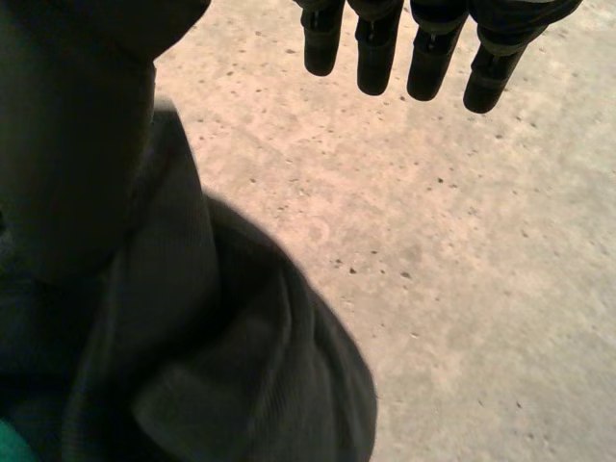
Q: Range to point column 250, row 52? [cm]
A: 57.1 cm
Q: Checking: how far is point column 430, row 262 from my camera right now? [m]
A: 0.527 m
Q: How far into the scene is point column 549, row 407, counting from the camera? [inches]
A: 19.7 in
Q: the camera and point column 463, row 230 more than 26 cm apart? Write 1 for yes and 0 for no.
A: 1
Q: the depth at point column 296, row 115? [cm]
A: 55.7 cm
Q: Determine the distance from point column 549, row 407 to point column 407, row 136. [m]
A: 0.416 m
